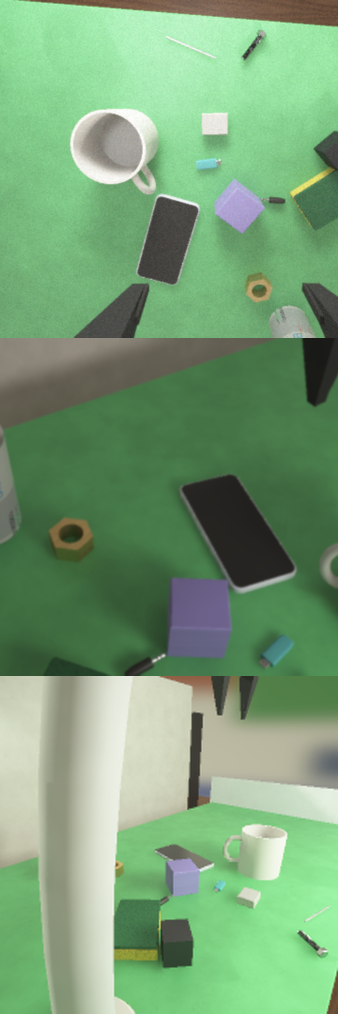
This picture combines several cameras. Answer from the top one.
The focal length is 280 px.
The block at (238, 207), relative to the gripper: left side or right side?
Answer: right
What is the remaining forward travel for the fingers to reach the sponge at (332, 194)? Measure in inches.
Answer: about 10.6 inches
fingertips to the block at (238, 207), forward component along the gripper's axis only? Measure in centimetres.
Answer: about 24.6 centimetres
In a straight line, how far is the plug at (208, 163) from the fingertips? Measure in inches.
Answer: about 11.4 inches
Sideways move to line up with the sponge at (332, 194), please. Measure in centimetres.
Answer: 17.7 centimetres right
